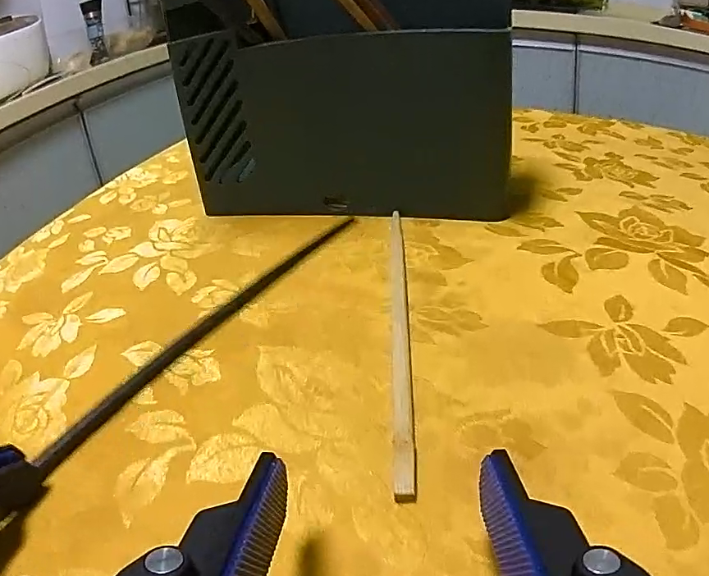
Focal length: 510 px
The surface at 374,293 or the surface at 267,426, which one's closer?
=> surface at 267,426
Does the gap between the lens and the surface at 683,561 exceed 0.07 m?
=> yes
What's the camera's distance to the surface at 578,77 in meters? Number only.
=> 0.856
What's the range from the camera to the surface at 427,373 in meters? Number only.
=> 0.188
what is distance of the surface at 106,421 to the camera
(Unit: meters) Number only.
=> 0.183
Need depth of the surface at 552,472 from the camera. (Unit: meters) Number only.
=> 0.143
